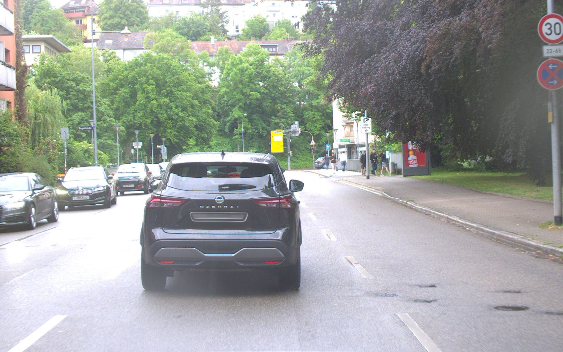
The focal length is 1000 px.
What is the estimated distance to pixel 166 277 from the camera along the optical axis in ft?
35.6

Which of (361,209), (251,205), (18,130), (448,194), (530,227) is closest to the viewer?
(251,205)

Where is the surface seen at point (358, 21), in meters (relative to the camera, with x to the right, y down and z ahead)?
(3.11, -5.91, 39.56)

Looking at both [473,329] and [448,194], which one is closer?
[473,329]

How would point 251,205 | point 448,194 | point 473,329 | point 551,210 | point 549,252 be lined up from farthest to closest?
point 448,194, point 551,210, point 549,252, point 251,205, point 473,329

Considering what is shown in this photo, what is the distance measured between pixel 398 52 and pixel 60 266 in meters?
24.1

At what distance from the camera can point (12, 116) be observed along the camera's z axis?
4451 centimetres

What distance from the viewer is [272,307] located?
412 inches

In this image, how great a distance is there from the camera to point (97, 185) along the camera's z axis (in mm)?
34340

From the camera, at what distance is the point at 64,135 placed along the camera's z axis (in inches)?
2679

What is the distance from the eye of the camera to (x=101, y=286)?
12203 mm

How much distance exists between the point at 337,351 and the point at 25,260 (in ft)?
30.2

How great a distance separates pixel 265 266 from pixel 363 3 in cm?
3480

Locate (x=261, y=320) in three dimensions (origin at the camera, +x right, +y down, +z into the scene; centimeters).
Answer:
(-18, 144, 983)

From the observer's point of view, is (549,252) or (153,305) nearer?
(153,305)

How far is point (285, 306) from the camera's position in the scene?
1058 cm

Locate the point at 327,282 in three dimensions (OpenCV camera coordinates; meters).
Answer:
(0.60, 1.37, 12.52)

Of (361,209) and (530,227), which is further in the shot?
(361,209)

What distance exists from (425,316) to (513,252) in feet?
24.6

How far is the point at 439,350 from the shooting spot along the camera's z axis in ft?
26.6

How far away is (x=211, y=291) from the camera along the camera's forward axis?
1101 cm

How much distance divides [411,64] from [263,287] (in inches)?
975

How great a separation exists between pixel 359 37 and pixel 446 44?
25.9 feet
